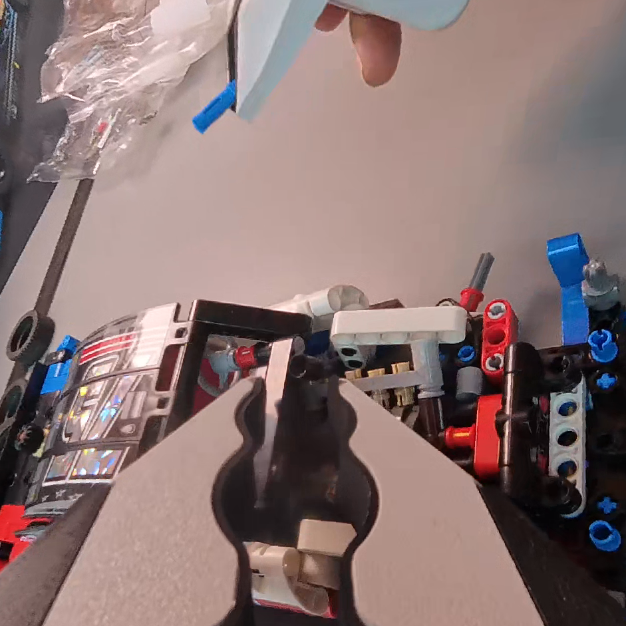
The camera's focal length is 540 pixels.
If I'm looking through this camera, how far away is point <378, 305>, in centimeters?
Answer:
Approximately 20.6cm.
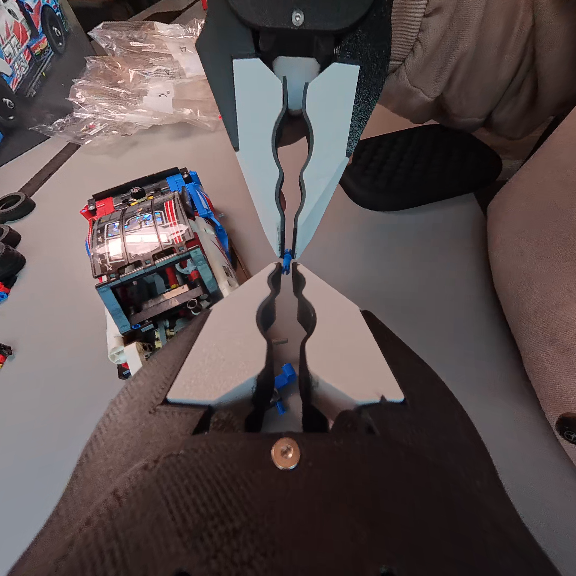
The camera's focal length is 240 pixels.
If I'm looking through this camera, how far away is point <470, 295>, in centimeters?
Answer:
Approximately 21.0cm.
